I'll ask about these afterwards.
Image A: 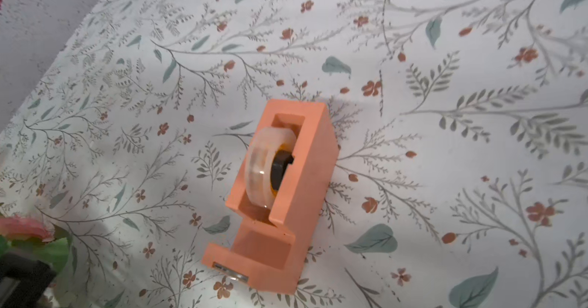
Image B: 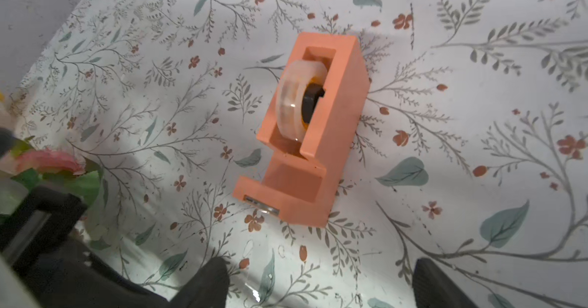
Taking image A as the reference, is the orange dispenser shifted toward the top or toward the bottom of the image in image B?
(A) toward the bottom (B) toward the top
B
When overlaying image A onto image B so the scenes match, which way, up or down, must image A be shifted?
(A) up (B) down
A
